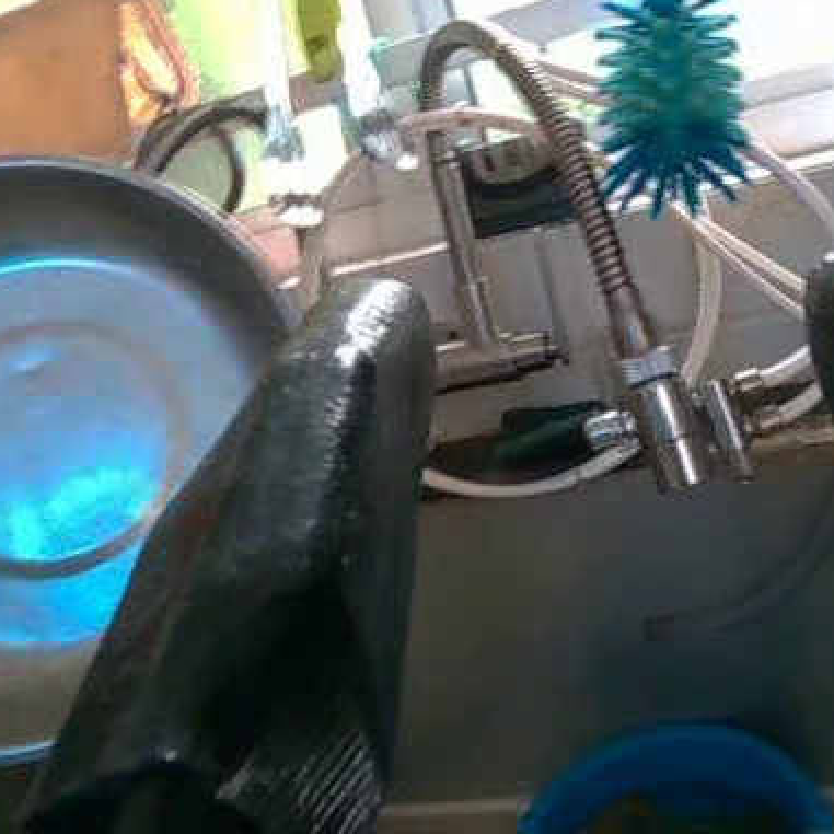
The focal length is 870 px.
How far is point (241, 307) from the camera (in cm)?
31.4
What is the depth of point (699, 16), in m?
0.338
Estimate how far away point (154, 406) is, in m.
0.317
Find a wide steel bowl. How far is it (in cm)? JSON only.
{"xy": [47, 331], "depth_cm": 31.9}
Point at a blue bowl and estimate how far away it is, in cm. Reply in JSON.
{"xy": [695, 769], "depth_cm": 49.4}
